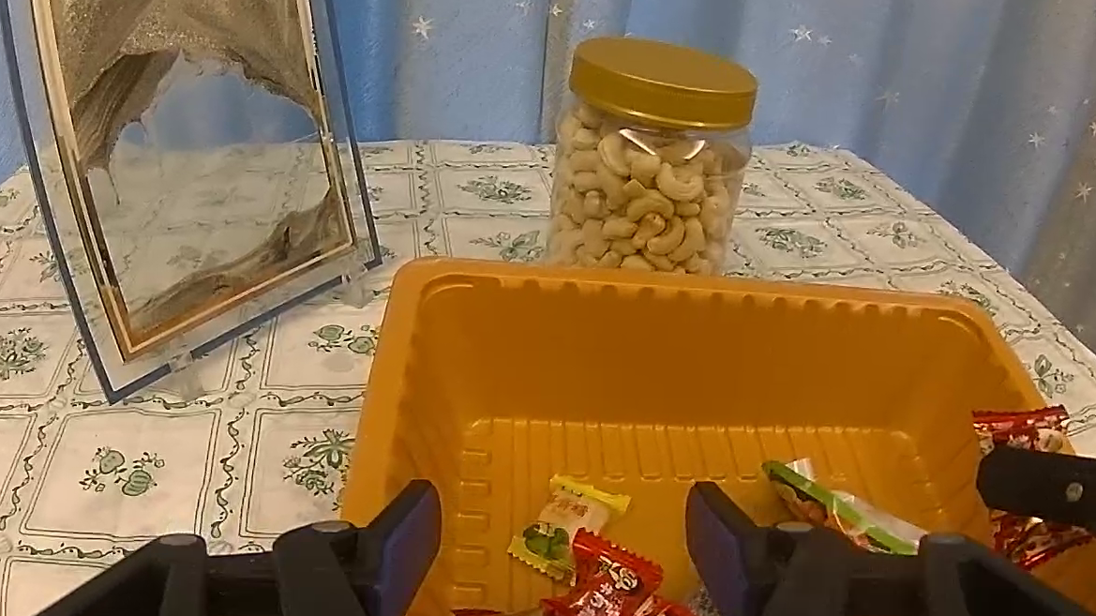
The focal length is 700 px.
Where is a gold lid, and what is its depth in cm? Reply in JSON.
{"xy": [664, 82], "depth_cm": 30.3}
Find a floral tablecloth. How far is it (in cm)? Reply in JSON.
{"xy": [22, 464], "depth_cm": 23.9}
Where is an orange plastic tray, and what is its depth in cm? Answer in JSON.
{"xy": [679, 333], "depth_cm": 29.0}
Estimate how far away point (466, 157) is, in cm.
54.9
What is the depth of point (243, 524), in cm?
24.3
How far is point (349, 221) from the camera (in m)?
0.37
